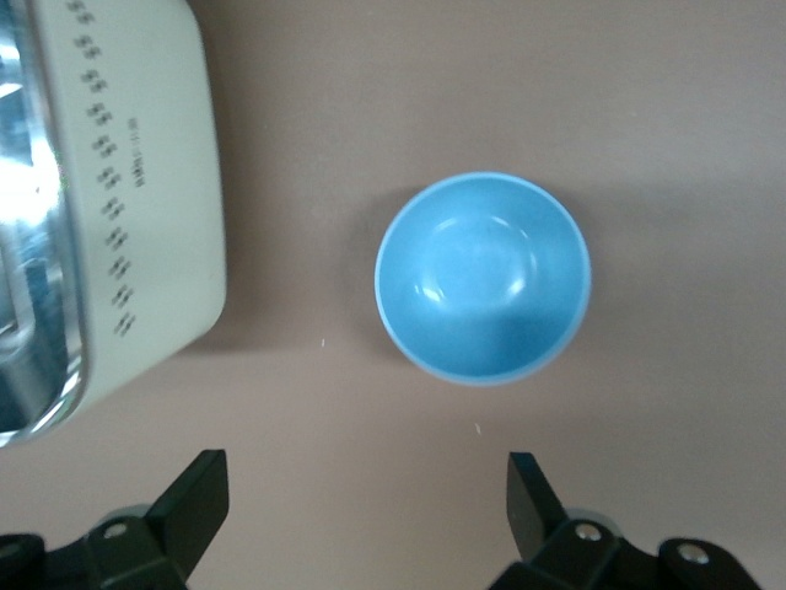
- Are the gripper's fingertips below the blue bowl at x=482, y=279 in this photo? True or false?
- True.
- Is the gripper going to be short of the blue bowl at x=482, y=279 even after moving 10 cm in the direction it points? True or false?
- true
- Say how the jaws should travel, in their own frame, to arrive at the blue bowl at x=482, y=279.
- You'd move 0.070 m to the right, 0.061 m up and 0.180 m forward.
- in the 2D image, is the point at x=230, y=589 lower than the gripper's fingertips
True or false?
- True.
